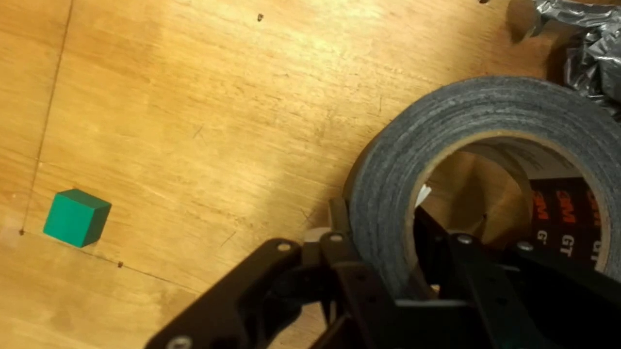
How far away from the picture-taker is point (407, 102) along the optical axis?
26.9cm

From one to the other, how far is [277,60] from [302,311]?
0.202 m

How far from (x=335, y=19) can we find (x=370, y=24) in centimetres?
2.6

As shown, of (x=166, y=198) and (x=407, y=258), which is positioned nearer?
(x=407, y=258)

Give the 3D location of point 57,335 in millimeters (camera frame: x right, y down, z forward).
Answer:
(-216, 135, 303)

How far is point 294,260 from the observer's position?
4.64 inches

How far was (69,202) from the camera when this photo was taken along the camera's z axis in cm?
26.2

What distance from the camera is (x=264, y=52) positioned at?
26.7cm

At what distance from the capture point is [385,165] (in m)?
0.139

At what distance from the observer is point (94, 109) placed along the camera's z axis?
0.275m

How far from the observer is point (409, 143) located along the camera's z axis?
139 millimetres

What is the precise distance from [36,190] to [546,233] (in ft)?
1.149

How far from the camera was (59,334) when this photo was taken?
30.3 centimetres

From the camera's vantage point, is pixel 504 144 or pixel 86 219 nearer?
pixel 504 144

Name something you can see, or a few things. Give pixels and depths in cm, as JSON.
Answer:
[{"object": "green block", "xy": [75, 218], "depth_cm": 26.4}]

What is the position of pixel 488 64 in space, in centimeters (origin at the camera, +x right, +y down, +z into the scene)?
(13.1, -8.3, 26.4)

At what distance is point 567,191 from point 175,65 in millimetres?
259

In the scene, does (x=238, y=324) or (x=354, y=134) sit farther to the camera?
(x=354, y=134)
